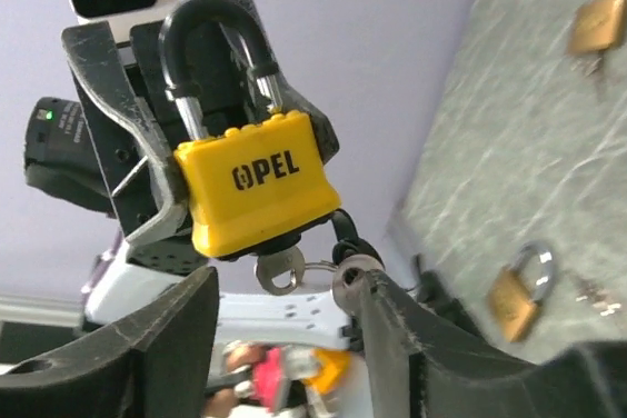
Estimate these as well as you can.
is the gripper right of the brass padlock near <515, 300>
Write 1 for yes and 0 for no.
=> 0
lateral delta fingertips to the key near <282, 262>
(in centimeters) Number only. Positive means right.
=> -0.3
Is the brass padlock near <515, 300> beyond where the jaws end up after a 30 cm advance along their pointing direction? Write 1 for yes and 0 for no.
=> 0
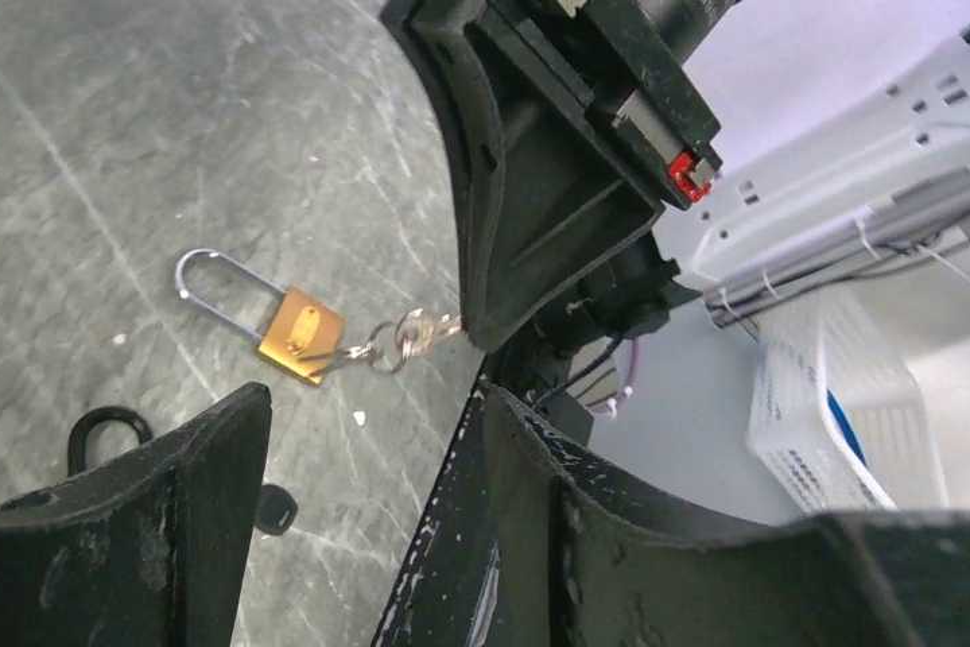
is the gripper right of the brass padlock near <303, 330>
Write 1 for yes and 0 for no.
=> 1
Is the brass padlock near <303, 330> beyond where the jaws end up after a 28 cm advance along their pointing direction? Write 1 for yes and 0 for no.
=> 0
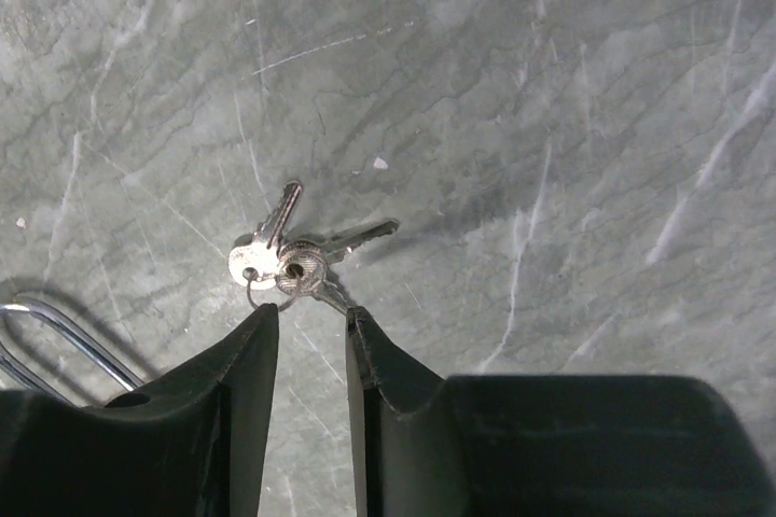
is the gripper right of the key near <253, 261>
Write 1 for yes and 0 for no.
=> 1
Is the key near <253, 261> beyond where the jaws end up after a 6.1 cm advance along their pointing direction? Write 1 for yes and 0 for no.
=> 0
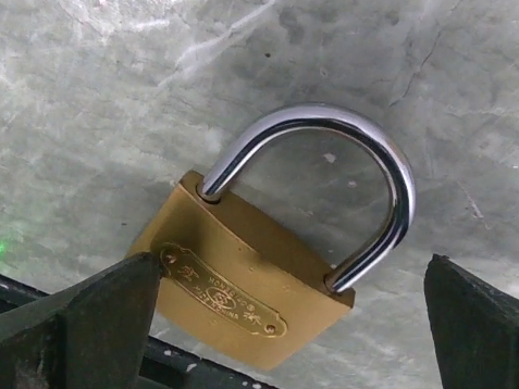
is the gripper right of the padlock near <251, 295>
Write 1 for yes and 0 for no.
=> 1
